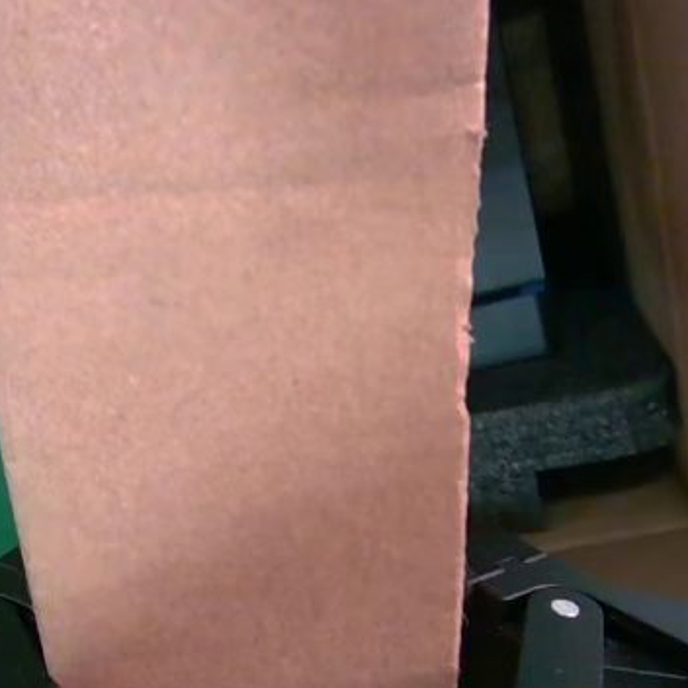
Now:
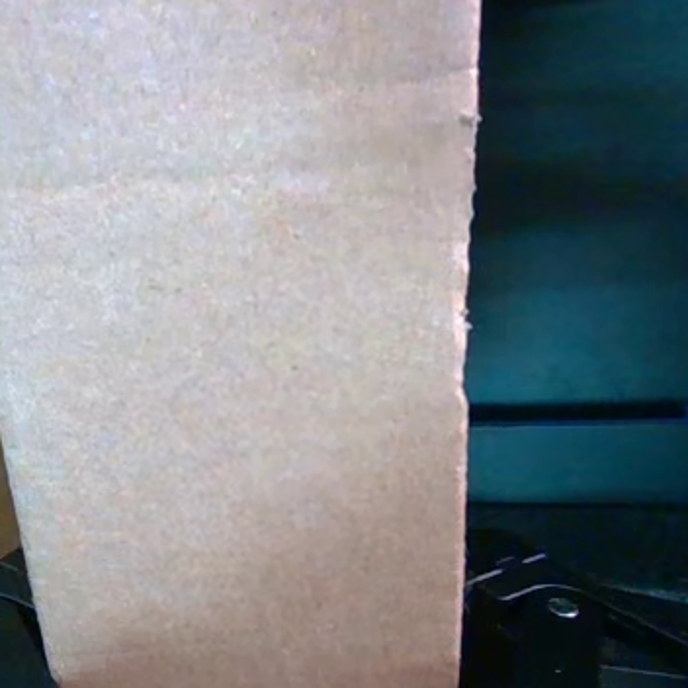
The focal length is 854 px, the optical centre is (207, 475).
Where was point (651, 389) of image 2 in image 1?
[482, 278]
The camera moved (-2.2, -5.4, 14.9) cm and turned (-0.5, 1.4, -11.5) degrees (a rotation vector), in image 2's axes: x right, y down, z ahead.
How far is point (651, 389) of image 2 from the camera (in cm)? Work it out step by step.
In image 1: (482, 278)
Lens distortion: small
With the camera's turn undone = (482, 278) rotated by (0.5, -1.4, 11.5) degrees = (494, 328)
Parallax in x = 494 − 651 = -157 px
Pixels from centre = 494 − 207 = 287 px
Depth = (focal length × move right − pixels from centre × move ahead) / parallax = (854 × (-2.2) − 287 × 14.9) / (-157) = (-1878.8 − 4276.3) / (-157) = -6155.1 / (-157) = 39.2 cm
